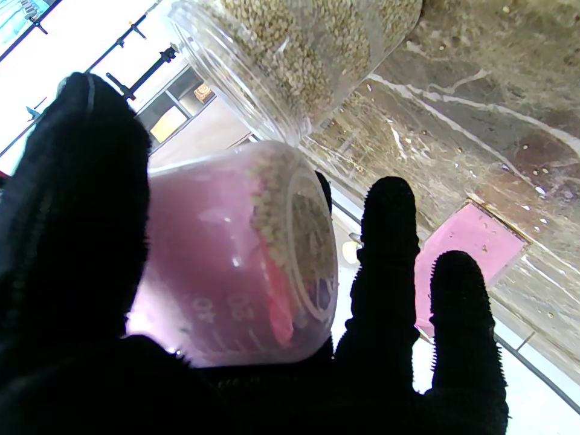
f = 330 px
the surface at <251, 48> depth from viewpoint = 0.124 m
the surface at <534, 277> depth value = 0.288 m
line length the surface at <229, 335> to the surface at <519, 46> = 0.152 m
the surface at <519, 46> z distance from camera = 0.134 m
